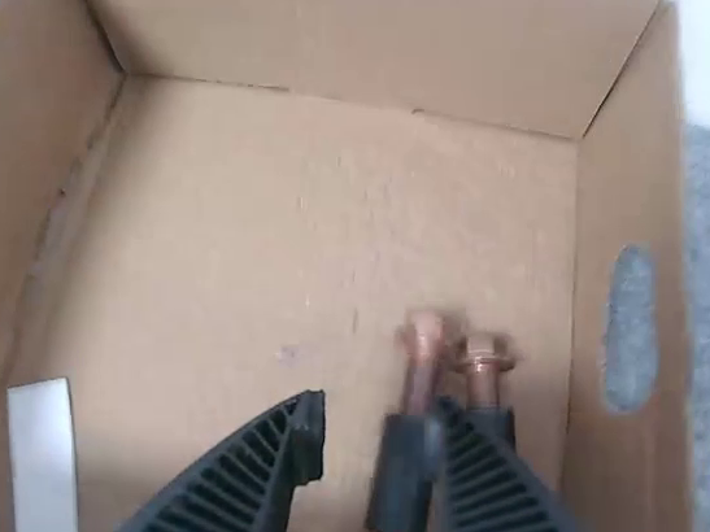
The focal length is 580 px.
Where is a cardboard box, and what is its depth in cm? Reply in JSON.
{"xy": [270, 221], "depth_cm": 21.0}
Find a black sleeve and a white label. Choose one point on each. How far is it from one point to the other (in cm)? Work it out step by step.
Black sleeve: pixel (405, 457), depth ~ 16.9 cm
White label: pixel (42, 459), depth ~ 18.0 cm
Difference in the image plane ~ 11.1 cm
Depth difference = 18.0 - 16.9 = 1.1 cm
Straight-line distance = sqrt(difference in the image plane**2 + depth difference**2) = sqrt(11.1**2 + 1.1**2) = 11.2 cm
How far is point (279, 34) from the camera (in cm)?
20.4
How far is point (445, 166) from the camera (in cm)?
21.8
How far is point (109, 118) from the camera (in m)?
0.22
